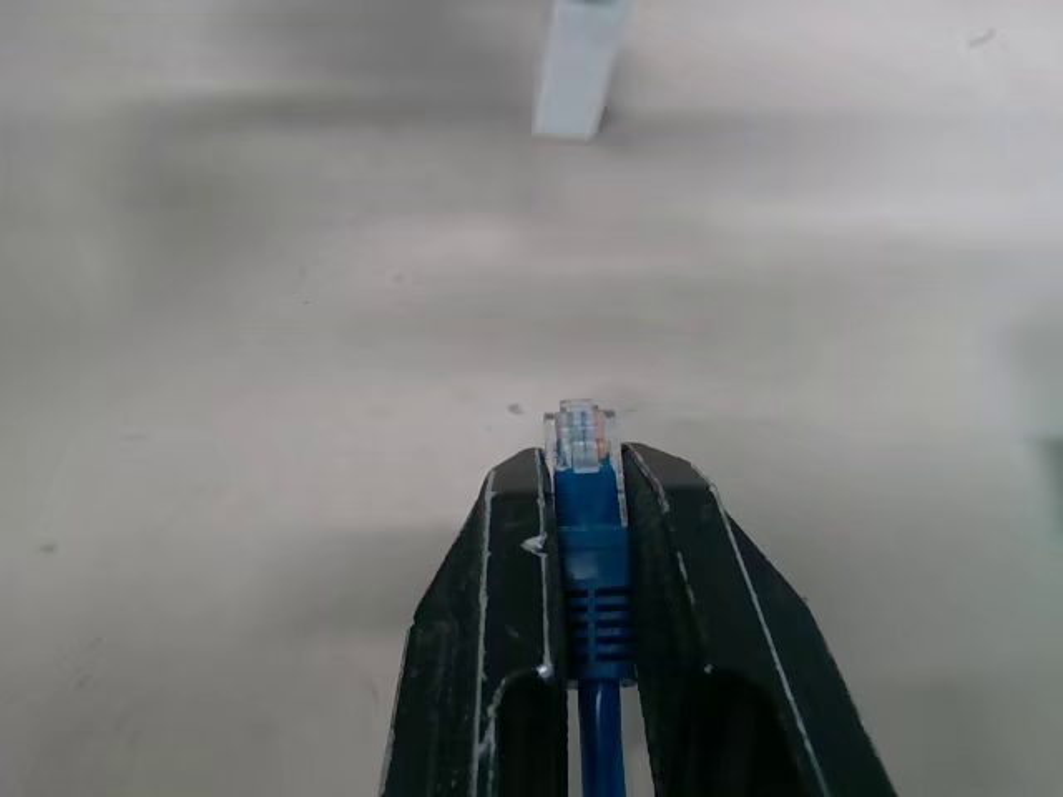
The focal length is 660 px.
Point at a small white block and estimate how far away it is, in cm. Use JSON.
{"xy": [582, 65], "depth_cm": 14.9}
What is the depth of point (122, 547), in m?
0.104
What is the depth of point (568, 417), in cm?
9.8
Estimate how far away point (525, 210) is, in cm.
15.3
